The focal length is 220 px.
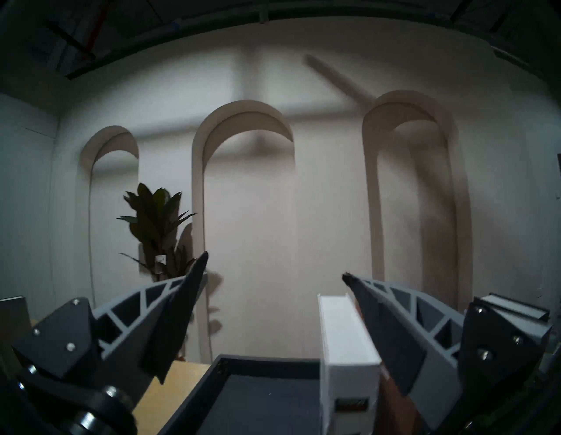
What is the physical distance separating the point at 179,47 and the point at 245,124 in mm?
993

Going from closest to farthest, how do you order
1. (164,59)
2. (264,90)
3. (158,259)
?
1. (158,259)
2. (264,90)
3. (164,59)

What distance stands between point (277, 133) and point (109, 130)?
5.273 feet

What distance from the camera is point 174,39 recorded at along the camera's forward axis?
1711 mm

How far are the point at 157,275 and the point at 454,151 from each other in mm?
2448

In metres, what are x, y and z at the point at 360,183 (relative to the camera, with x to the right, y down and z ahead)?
(0.578, -0.244, 1.469)

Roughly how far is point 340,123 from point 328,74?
42.1cm

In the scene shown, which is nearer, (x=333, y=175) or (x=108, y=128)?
(x=333, y=175)

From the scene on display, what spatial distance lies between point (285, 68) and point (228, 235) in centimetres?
141.9

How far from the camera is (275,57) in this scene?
158.4 centimetres

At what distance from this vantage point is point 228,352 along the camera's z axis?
1.70 metres

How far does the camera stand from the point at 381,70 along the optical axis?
149.0cm

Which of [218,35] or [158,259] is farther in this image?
[218,35]

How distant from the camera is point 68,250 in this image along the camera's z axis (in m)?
1.70

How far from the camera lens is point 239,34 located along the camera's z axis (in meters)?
1.63

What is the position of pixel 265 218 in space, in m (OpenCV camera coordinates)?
(-0.102, -0.004, 1.726)

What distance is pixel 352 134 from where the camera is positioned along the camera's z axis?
1492 mm

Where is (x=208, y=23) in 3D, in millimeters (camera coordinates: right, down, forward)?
(-628, -1784, 1641)

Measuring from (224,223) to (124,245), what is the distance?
3.268ft

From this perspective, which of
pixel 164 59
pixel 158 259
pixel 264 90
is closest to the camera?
pixel 158 259

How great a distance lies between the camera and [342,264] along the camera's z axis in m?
1.46

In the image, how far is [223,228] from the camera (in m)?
1.76
